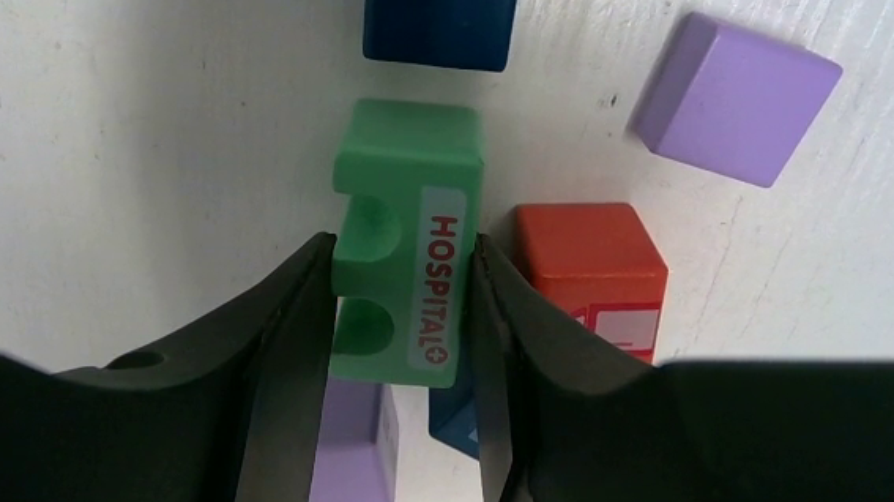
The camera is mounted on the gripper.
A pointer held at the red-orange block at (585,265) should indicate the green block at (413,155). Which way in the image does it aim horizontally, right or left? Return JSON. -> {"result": "left"}
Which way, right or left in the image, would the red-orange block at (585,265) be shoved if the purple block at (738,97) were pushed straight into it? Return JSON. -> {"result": "left"}
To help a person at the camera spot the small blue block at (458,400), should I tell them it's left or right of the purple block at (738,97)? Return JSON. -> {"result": "left"}
